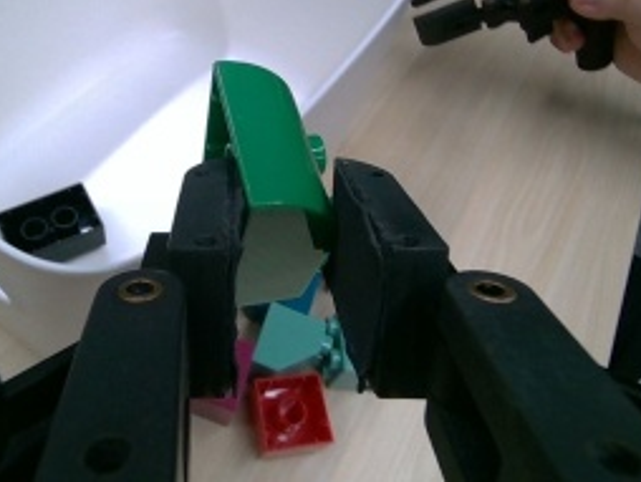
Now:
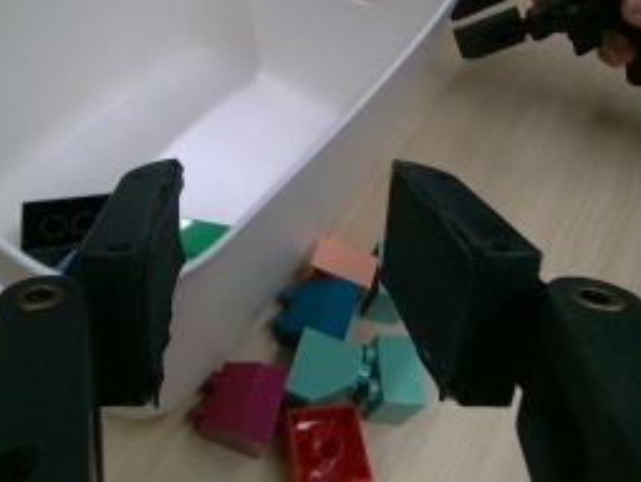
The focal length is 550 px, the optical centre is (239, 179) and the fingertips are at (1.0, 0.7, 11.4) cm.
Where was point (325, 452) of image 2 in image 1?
[290, 417]
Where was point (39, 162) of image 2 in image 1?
[10, 148]
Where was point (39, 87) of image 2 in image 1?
[9, 72]
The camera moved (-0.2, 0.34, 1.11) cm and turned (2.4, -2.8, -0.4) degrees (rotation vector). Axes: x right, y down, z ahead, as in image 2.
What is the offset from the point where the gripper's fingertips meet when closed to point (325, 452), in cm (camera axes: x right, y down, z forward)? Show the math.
Same point in image 1: (290, 417)
Lens distortion: small
With the camera's turn undone = (290, 417) rotated by (-2.4, 2.8, 0.4) degrees = (317, 447)
Disparity in x = 317 - 325 = -8 px, too small to triangulate
Estimated depth ≈ 24.1 cm
Right of the camera = (x - centre x) · depth / focal length = (325 - 239) · 24.1 / 550 = 3.8 cm
Down from the camera = (y - centre y) · depth / focal length = (452 - 179) · 24.1 / 550 = 12.0 cm
From the fingertips = (right, down, depth) - fingertips = (3.8, 12.0, 24.1) - (1.0, 0.7, 11.4) = (2.8, 11.3, 12.7) cm
Between the fingers? no
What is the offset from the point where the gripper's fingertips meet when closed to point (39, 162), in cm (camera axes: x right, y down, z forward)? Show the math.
Same point in image 1: (10, 148)
Lens distortion: small
With the camera's turn undone = (10, 148) rotated by (-2.4, 2.8, 0.4) degrees = (41, 170)
Disparity in y = 170 - 162 = 8 px, too small to triangulate
Estimated depth ≈ 32.6 cm
Right of the camera = (x - centre x) · depth / focal length = (39 - 239) · 32.6 / 550 = -11.9 cm
Down from the camera = (y - centre y) · depth / focal length = (162 - 179) · 32.6 / 550 = -1.0 cm
From the fingertips = (right, down, depth) - fingertips = (-11.9, -1.0, 32.6) - (1.0, 0.7, 11.4) = (-12.9, -1.7, 21.2) cm
Between the fingers? no
